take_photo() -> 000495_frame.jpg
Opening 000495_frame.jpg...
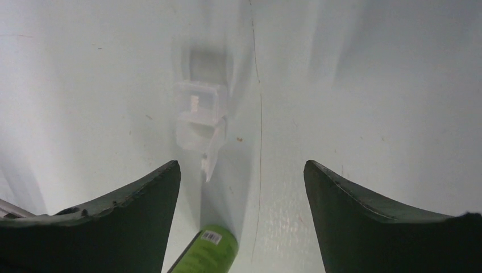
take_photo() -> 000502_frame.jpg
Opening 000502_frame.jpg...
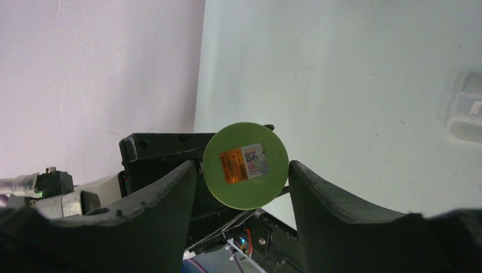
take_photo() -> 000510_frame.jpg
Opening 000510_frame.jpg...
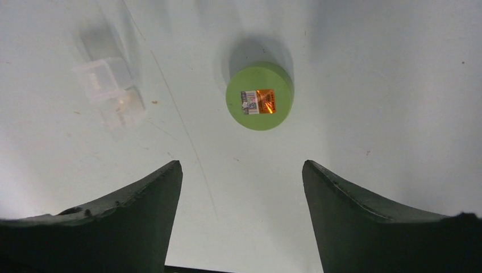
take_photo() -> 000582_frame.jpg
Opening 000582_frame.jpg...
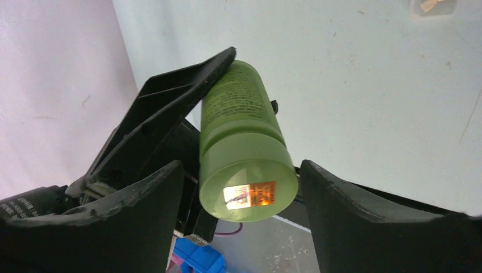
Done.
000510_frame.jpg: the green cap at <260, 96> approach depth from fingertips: 5cm
